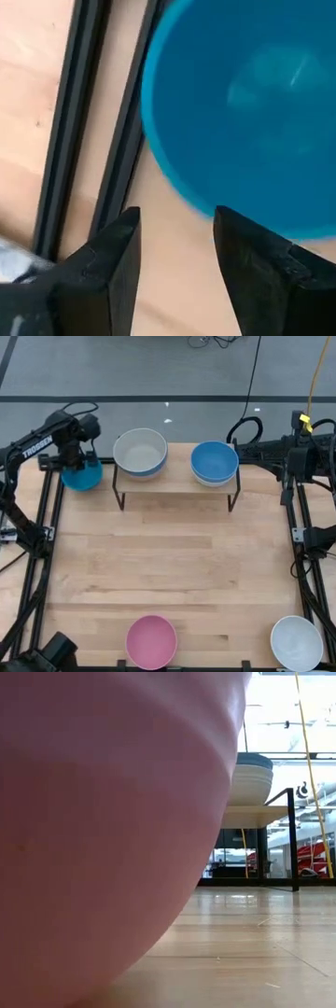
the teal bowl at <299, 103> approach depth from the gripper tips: 116 millimeters
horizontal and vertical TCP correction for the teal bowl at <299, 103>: 91 millimeters right, 29 millimeters up
